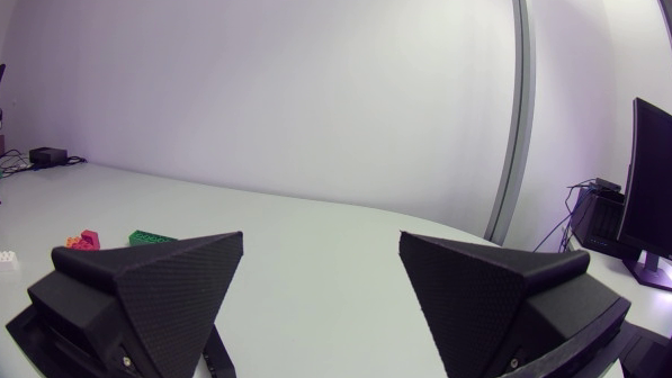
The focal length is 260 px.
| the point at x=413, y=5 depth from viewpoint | 66.0 cm |
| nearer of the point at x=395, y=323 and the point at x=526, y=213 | the point at x=395, y=323 |
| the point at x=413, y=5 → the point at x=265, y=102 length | 59.3 cm |
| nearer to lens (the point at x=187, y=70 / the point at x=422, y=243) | the point at x=422, y=243 |
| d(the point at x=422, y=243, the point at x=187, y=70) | 87.5 cm |
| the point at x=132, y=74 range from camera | 64.4 cm |
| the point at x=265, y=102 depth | 72.6 cm |
